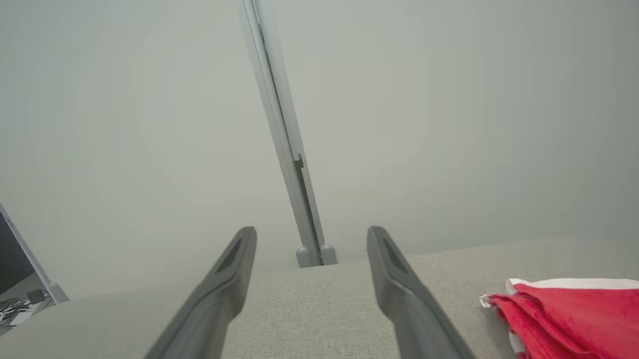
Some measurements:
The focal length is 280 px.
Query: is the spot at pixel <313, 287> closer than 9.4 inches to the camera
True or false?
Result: False
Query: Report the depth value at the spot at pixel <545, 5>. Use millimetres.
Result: Approximately 558 millimetres
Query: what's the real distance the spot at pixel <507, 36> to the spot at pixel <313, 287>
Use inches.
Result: Approximately 24.1 inches
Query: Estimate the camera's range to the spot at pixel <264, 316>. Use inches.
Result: Approximately 13.3 inches
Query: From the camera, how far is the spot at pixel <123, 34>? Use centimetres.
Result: Approximately 66.0 centimetres
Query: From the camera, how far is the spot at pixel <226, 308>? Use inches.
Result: Approximately 2.8 inches
